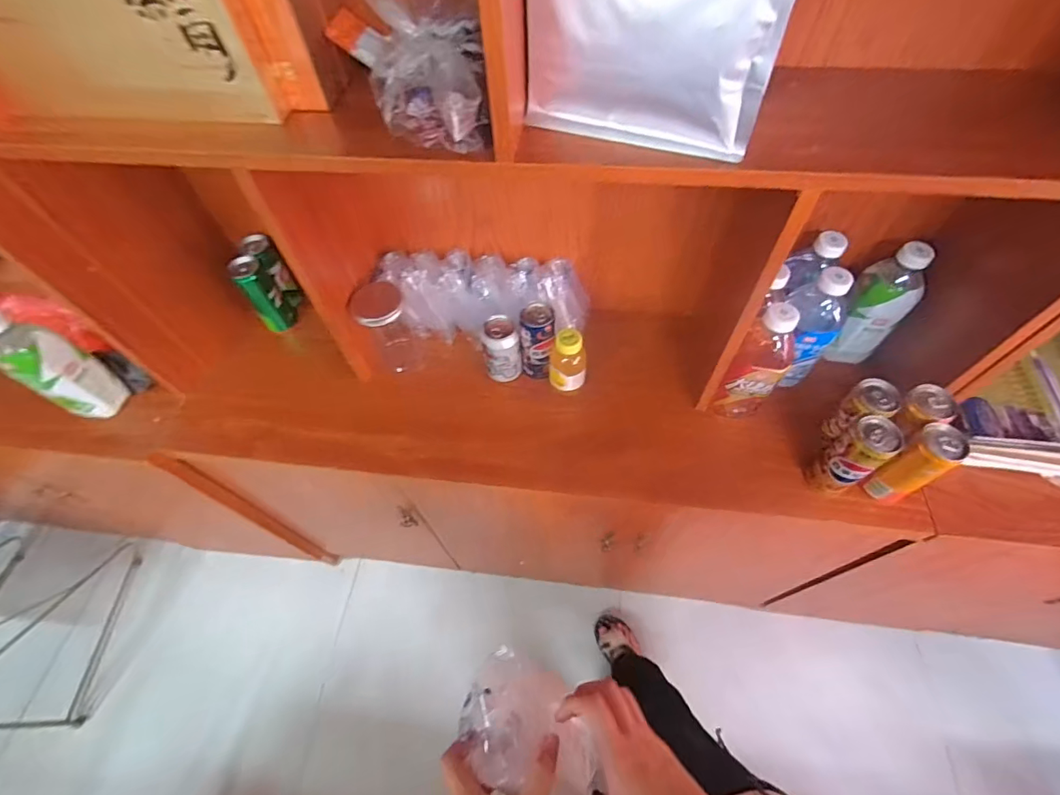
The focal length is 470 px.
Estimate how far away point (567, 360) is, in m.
0.732
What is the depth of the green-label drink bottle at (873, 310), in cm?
72.3
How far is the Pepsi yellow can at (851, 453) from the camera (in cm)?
64.0
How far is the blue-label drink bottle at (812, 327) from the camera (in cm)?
70.2
